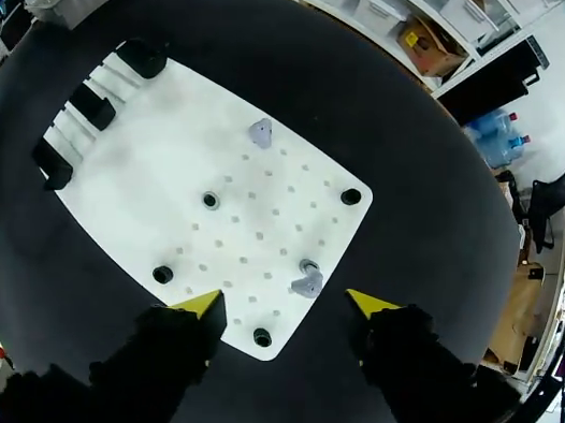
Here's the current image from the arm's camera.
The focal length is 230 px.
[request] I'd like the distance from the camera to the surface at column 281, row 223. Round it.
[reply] roughly 16 centimeters
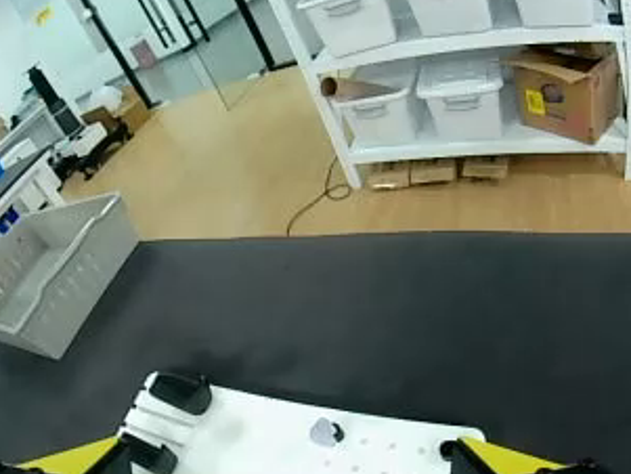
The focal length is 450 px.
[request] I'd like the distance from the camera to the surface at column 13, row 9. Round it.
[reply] roughly 367 centimeters
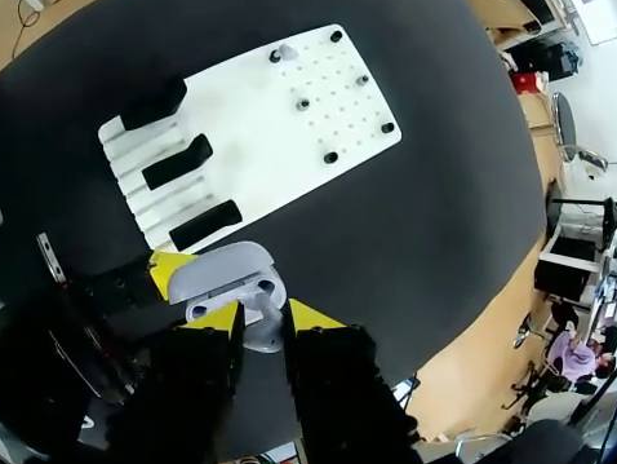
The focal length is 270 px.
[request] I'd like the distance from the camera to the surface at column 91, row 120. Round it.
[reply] roughly 20 centimeters
